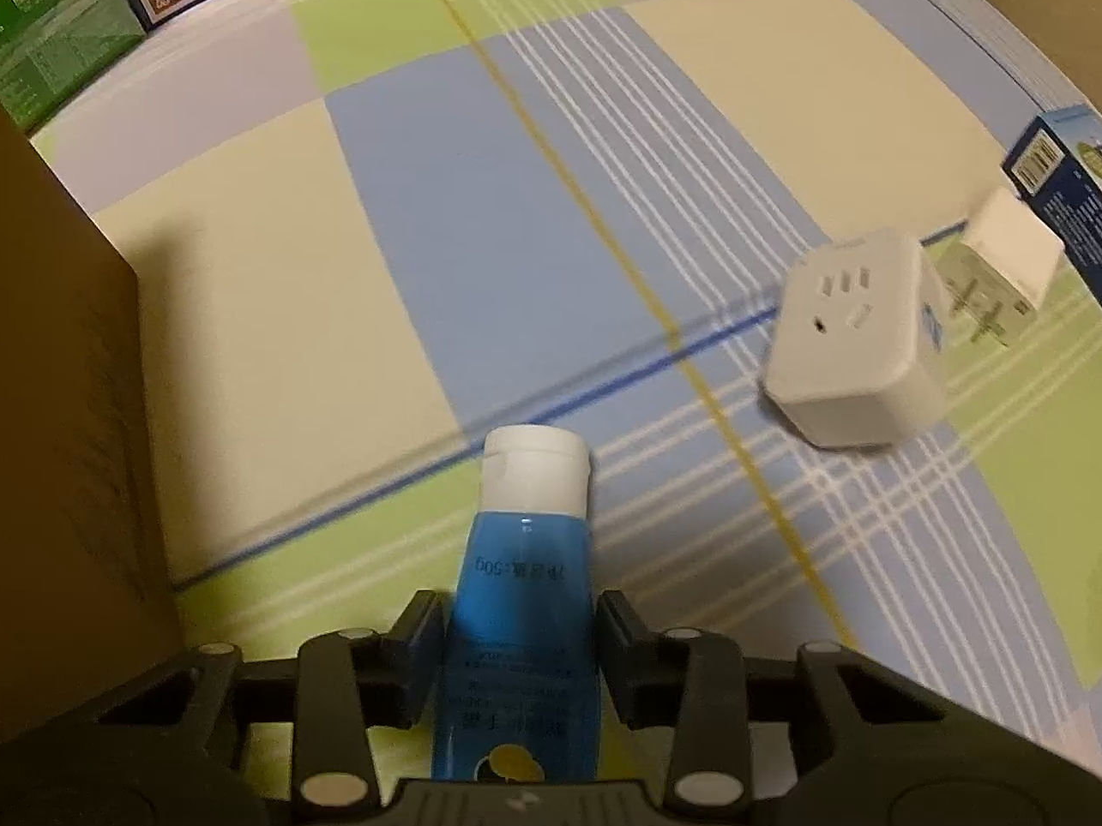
(1) If a text caption were centered exactly between the blue hand-cream tube @ (518,709) and the white charger @ (851,368), on which side of the caption would the blue hand-cream tube @ (518,709) be: left or right? Return JSON.
Solution: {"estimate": "left"}
(2) Copying the photo's arrangement of the white charger @ (851,368) and the blue hand-cream tube @ (518,709) onto a shelf, which side would the white charger @ (851,368) occupy, right or left? Return JSON.
Solution: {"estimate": "right"}
(3) Would the part of the tall brown cardboard box @ (8,547) survive a crop that discards the left half of the image? Return JSON.
Solution: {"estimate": "no"}
(4) Scanning this photo from top to bottom, which of the blue hand-cream tube @ (518,709) or the white charger @ (851,368) do you reach last? Return JSON.
Solution: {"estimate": "the blue hand-cream tube"}
